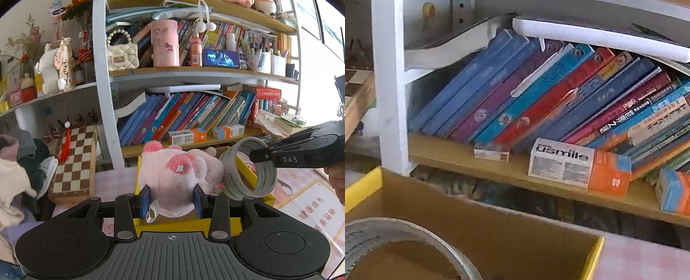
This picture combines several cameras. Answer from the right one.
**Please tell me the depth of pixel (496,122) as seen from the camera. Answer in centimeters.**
roughly 59.1 cm

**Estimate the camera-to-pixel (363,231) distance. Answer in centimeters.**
roughly 12.4 cm

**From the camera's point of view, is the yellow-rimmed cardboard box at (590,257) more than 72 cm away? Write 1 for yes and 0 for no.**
0

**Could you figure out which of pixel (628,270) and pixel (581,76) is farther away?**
pixel (581,76)

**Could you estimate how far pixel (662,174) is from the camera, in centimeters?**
roughly 52.3 cm

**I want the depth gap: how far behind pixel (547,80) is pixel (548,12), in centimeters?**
roughly 12.7 cm

